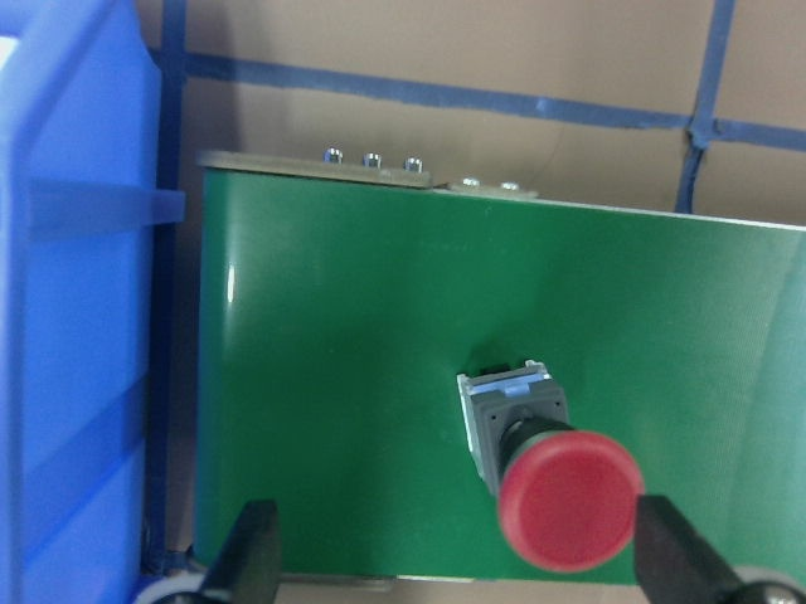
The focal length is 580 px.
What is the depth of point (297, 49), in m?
0.256
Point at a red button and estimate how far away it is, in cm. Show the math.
Position in the image: (572, 490)
Edge pixels: (552, 571), (585, 432)
Apparent size = sqrt((585 - 552)^2 + (571 - 432)^2) = 143 px
Physical size ≈ 4.2 cm
Depth = focal length * physical size / apparent size = 580 * 4.2 / 143 = 17.0 cm
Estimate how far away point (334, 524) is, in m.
0.218
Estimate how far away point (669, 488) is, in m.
0.227
